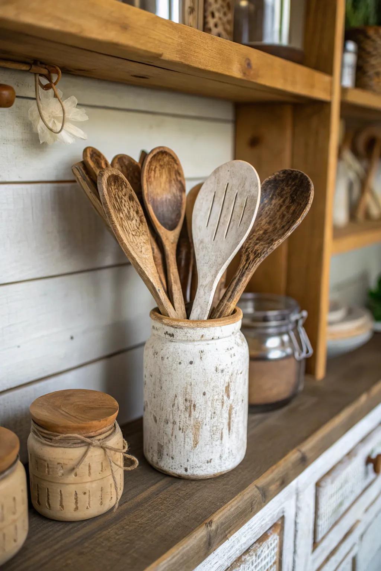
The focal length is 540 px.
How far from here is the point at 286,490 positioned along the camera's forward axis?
0.82 meters

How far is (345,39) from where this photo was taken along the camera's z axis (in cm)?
121

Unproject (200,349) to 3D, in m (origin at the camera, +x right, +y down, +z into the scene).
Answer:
(0.01, 0.08, 0.69)

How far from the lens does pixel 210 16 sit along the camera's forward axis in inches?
29.9

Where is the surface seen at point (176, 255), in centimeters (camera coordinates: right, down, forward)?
(-2, -5, 82)

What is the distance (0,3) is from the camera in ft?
1.48

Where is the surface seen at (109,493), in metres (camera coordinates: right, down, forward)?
(-0.10, 0.25, 0.64)

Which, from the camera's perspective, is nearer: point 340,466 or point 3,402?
point 3,402

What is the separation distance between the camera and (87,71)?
2.40 feet

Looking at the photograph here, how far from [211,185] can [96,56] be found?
0.23m

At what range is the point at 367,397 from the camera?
106 cm

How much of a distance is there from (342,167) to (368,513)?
86cm

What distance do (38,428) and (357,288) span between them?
1.45 meters

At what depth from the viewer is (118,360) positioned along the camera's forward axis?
0.91 metres

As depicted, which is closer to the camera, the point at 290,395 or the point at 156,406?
the point at 156,406

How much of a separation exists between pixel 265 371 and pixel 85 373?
30 centimetres

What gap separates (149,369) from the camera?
73 centimetres

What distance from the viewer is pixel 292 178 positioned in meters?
0.78

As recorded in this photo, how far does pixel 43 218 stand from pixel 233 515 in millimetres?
473

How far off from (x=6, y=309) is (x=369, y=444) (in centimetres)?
78

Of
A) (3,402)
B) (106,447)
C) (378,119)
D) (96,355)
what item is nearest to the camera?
(106,447)

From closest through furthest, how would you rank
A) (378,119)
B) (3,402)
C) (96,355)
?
(3,402) → (96,355) → (378,119)

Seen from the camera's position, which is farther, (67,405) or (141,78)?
(141,78)
